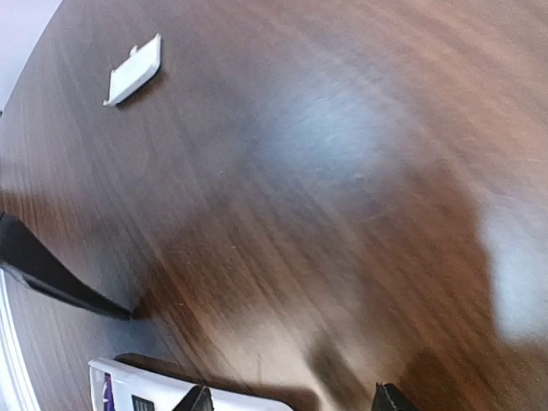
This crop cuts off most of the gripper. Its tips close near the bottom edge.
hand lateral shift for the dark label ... left: 7 centimeters
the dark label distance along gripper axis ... 2 centimeters
